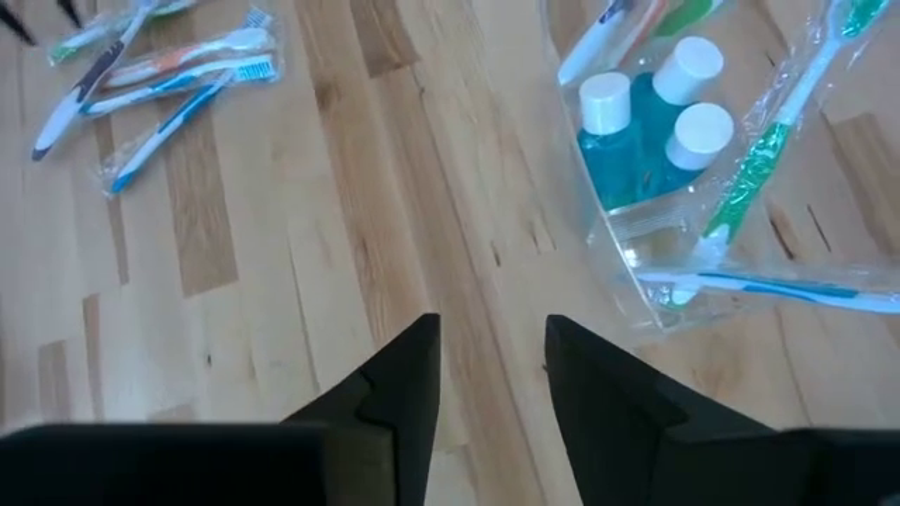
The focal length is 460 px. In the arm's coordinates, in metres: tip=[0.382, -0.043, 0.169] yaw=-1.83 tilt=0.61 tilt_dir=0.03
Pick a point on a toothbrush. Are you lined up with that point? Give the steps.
Toothbrush: at (73, 100)
Spot straight below the gripper: (522, 346)
Offset right in the picture ~ -0.353 m
Offset up in the picture ~ 0.194 m
Picture right, in the arm's axes = (cos(yaw), sin(yaw)) = (cos(-1.83), sin(-1.83)) = (-0.256, -0.967)
Picture up, in the arm's axes = (-sin(yaw), cos(yaw)) = (0.967, -0.256)
Move = offset right * picture right + offset up * picture up = -0.353 * (-0.256, -0.967) + 0.194 * (0.967, -0.256) = (0.278, 0.292) m
Target = tip + move = (0.382, -0.043) + (0.278, 0.292) = (0.660, 0.249) m
Length of the move = sqrt(0.278**2 + 0.292**2) = 0.403 m
Lined up (within 0.02 m)? 0.403 >= 0.02, so no
